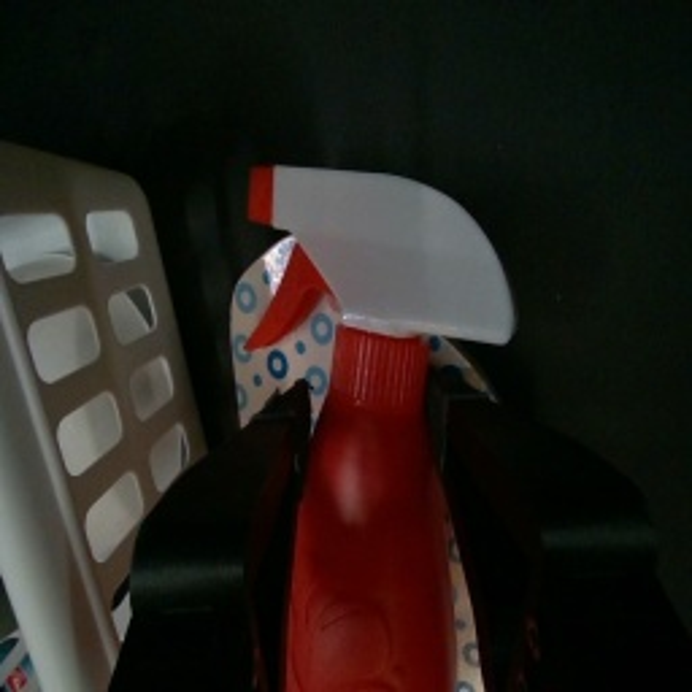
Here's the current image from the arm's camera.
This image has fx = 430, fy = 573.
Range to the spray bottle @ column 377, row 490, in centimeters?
12.2 cm
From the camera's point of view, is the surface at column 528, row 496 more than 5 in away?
No
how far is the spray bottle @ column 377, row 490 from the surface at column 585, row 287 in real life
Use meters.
0.106 m
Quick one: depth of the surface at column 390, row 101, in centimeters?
16.9 cm
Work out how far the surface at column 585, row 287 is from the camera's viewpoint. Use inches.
6.5 in
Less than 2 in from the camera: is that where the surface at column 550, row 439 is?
No
